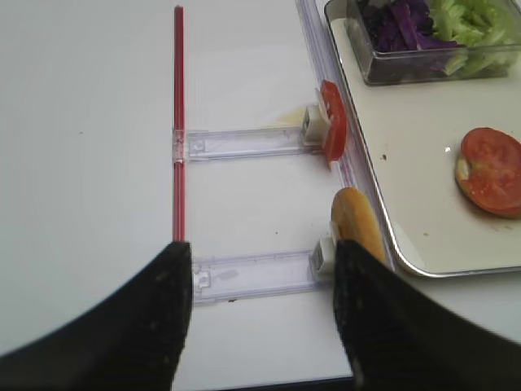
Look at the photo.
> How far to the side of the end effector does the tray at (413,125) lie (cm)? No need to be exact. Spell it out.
seventeen centimetres to the right
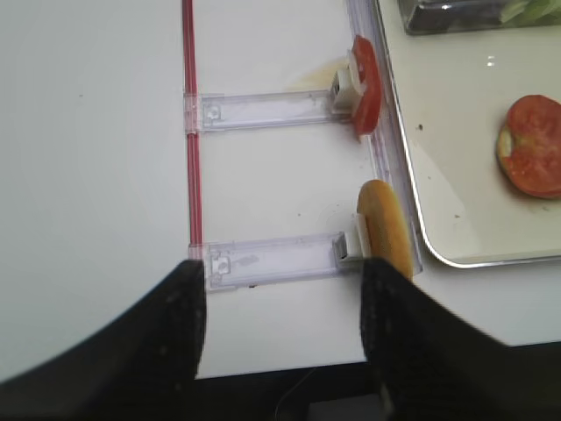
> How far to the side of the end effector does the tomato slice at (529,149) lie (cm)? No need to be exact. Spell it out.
twenty-one centimetres to the right
